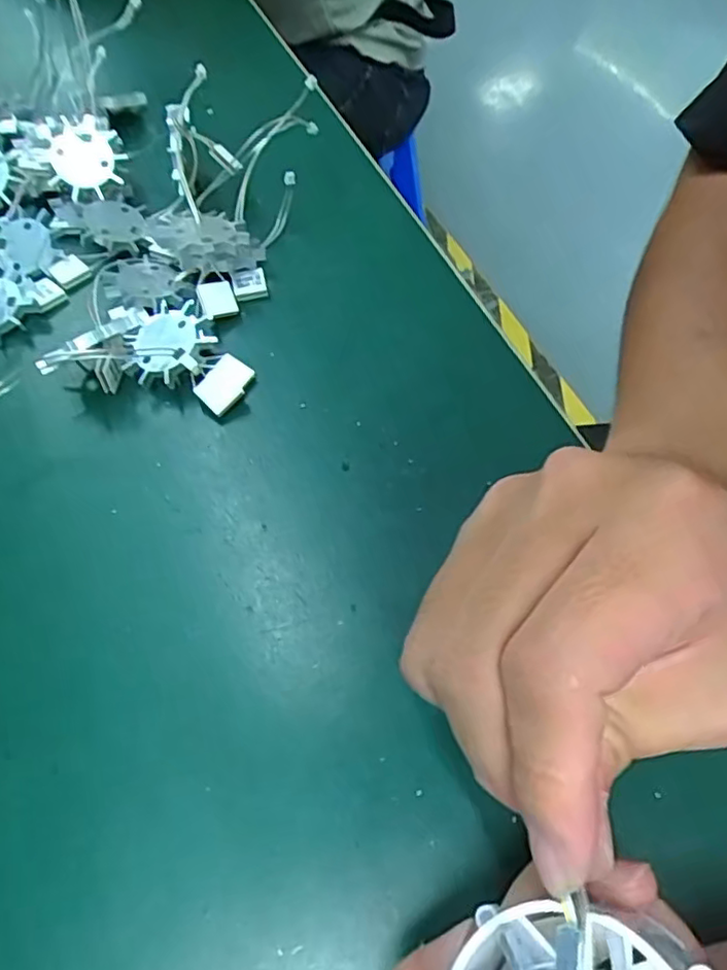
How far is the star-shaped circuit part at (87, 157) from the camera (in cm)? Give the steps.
Opposite edges: (76, 121), (76, 200)
True size ≈ 3.9 cm
Apparent size = 200 - 121 = 79 px
Focal length ≈ 660 px
Distance from the camera = focal length * true size / apparent size = 660 * 3.9 / 79 = 32.6 cm
